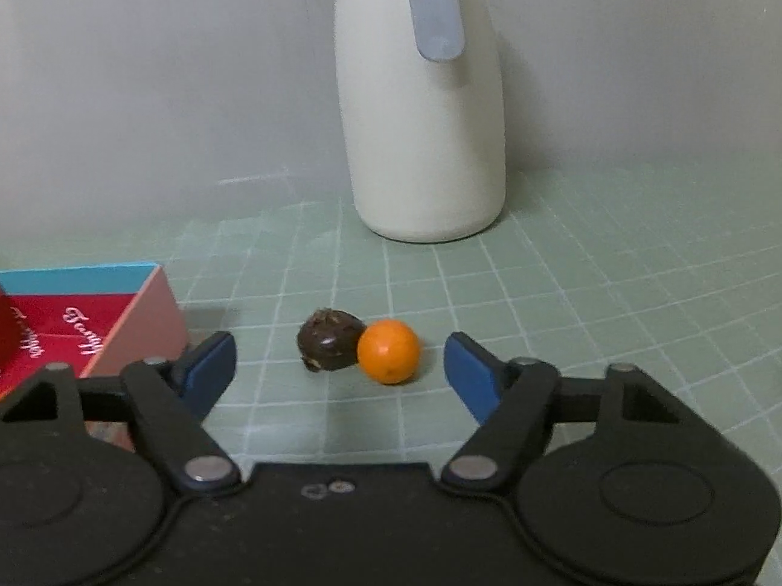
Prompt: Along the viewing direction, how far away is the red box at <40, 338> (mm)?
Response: 274 mm

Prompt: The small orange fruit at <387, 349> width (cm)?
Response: 3.1 cm

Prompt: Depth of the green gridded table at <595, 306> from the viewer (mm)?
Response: 237 mm

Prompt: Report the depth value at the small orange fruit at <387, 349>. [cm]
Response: 20.4 cm

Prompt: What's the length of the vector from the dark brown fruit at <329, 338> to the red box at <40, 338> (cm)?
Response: 22.8 cm

